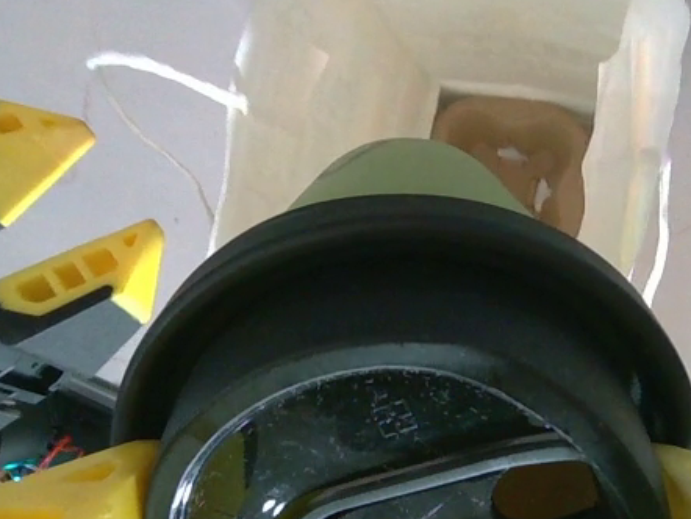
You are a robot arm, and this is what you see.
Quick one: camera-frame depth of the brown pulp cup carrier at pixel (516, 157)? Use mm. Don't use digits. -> Three hundred ninety-four millimetres
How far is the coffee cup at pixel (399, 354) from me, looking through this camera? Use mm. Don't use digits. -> Sixty-eight millimetres
